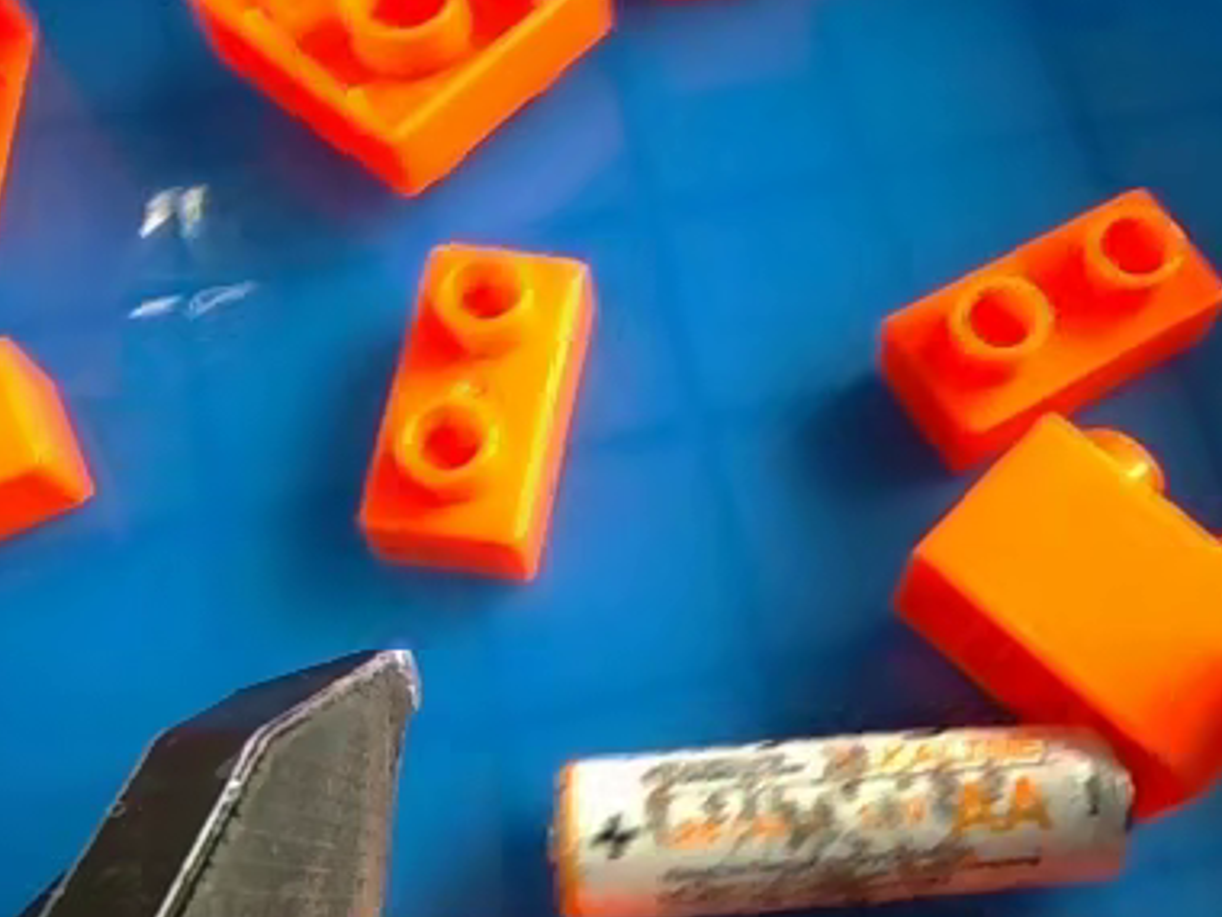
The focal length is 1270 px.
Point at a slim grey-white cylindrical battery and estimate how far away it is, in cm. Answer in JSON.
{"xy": [969, 809], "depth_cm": 10.0}
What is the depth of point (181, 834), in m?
0.07
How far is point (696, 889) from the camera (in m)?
0.10
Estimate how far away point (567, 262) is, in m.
0.12
